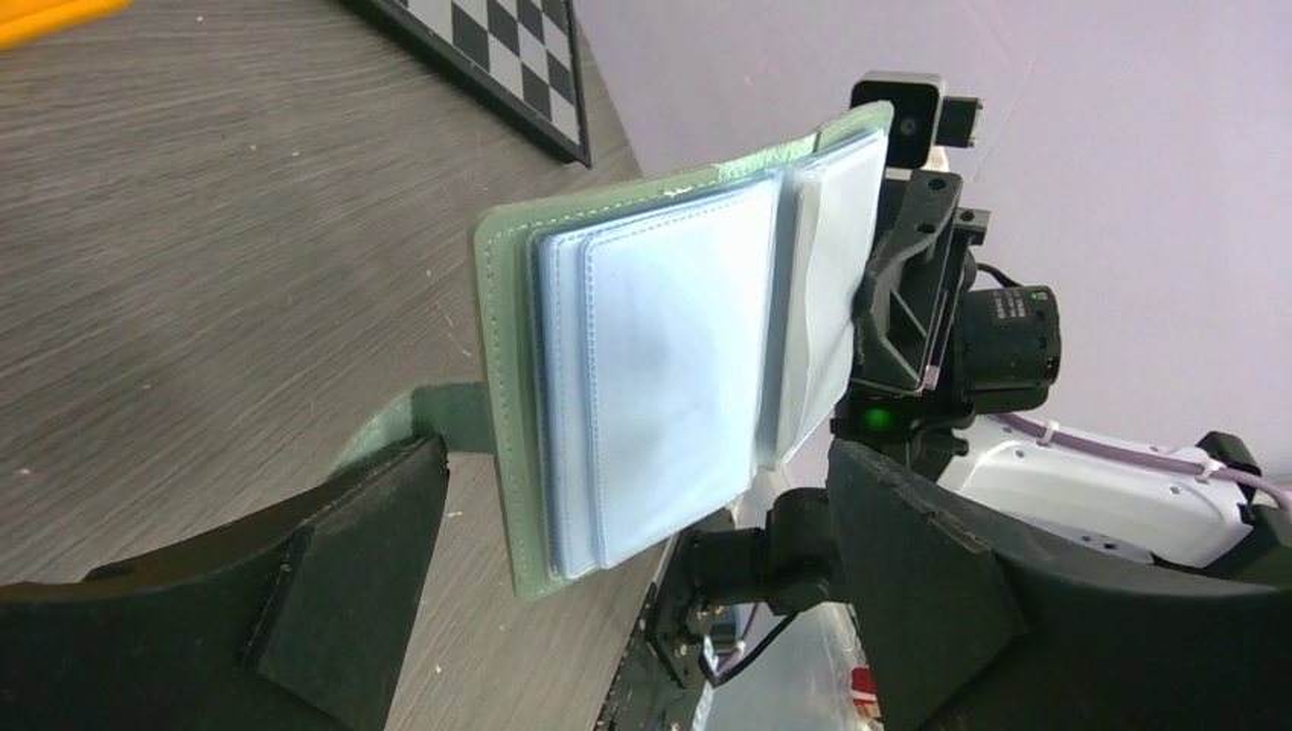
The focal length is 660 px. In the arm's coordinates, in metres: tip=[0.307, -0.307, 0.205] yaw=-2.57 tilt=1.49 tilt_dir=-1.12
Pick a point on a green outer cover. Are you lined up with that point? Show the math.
Green outer cover: at (509, 227)
Spot straight below the gripper: (632, 447)
Offset right in the image: about -0.055 m
Offset up in the image: about 0.018 m
Image right, in the arm's axes = (cos(yaw), sin(yaw)) = (cos(-2.57), sin(-2.57)) = (-0.841, -0.541)
Image up, in the arm's axes = (-sin(yaw), cos(yaw)) = (0.541, -0.841)
Move = offset right * image right + offset up * image up = -0.055 * (-0.841, -0.541) + 0.018 * (0.541, -0.841) = (0.056, 0.015) m
Goal = tip + move = (0.307, -0.307) + (0.056, 0.015) = (0.363, -0.292) m
Distance to move = sqrt(0.056^2 + 0.015^2) = 0.058 m
Lined up (within 0.02 m)? 0.058 >= 0.02, so no
